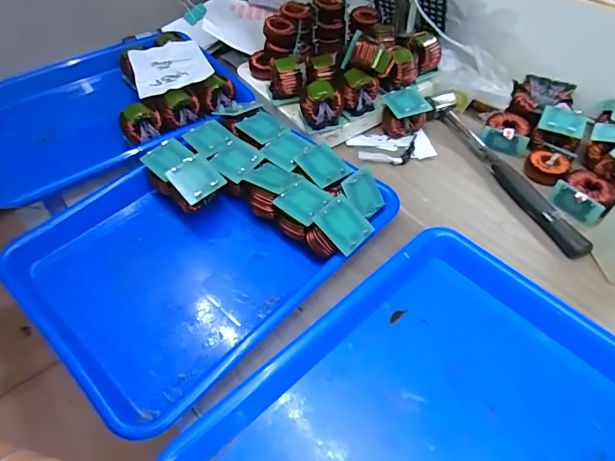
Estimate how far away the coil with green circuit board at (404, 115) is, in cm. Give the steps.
Endpoints: (383, 109), (433, 109)
Actual span ≈ 6.1 cm
Span in the image = 433 − 383 = 50 px
Focal length ≈ 430 px
Depth = focal length × actual span / span in the image = 430 × 6.1 / 50 = 52.5 cm
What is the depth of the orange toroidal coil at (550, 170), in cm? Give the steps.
Endpoints: (523, 167), (570, 167)
Actual span ≈ 5.4 cm
Span in the image = 570 − 523 = 47 px
Depth = focal length × actual span / span in the image = 430 × 5.4 / 47 = 49.4 cm
